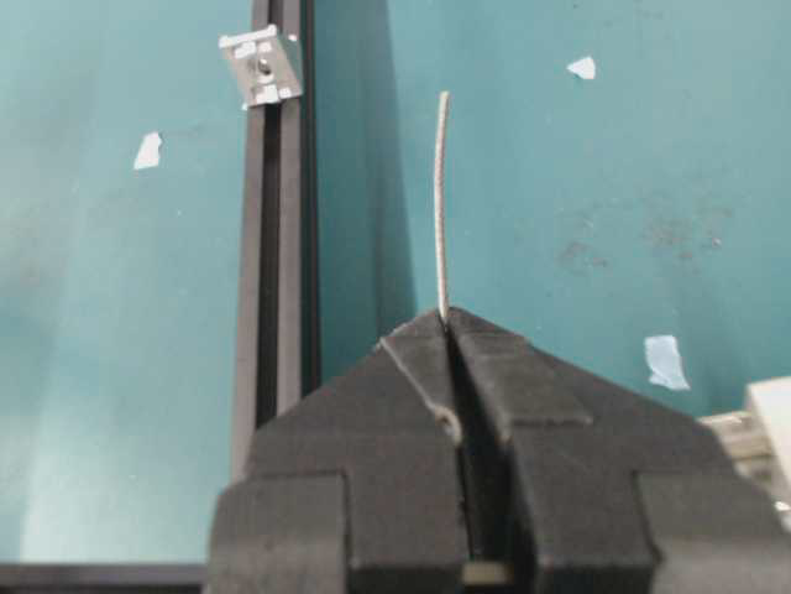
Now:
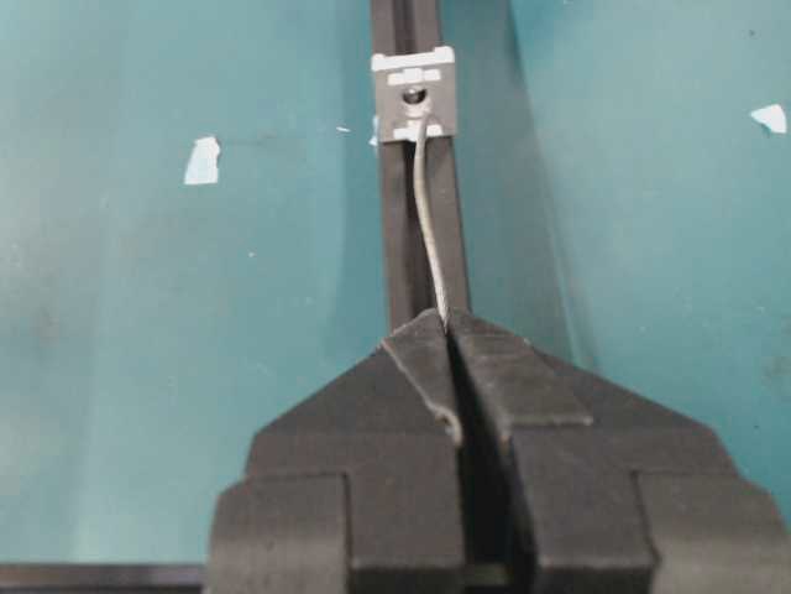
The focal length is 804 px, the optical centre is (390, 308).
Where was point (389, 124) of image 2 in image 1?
[249, 90]
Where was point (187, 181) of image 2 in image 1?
[135, 167]
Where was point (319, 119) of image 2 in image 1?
[236, 111]
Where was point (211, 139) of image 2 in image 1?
[155, 134]
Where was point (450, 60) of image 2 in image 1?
[274, 33]
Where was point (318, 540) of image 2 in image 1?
on the gripper
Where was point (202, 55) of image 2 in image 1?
[154, 76]
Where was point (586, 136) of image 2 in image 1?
[437, 99]
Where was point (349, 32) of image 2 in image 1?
hidden
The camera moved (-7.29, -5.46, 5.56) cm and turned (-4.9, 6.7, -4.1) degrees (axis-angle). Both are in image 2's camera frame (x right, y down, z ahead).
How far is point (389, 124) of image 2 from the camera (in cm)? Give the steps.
Match in image 1: (249, 90)
Lens distortion: small
Corrected for the turn = (249, 90) rotated by (4.9, -6.7, 4.1) degrees = (164, -7)
Disparity in x = 164 - 389 = -225 px
Pixels from centre = 164 - 390 = -226 px
Depth = (focal length * move right - pixels from centre * move ahead) / disparity = (804 * (-7.29) - (-226) * 5.56) / (-225) = (-5861.16 - (-1256.56)) / (-225) = -4604.6 / (-225) = 20.5 cm
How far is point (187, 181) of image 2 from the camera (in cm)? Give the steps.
Match in image 1: (135, 167)
Lens distortion: small
Corrected for the turn = (135, 167) rotated by (4.9, -6.7, 4.1) degrees = (35, 64)
Disparity in x = 35 - 187 = -152 px
Pixels from centre = 35 - 390 = -355 px
Depth = (focal length * move right - pixels from centre * move ahead) / disparity = (804 * (-7.29) - (-355) * 5.56) / (-152) = (-5861.16 - (-1973.8)) / (-152) = -3887.36 / (-152) = 25.6 cm
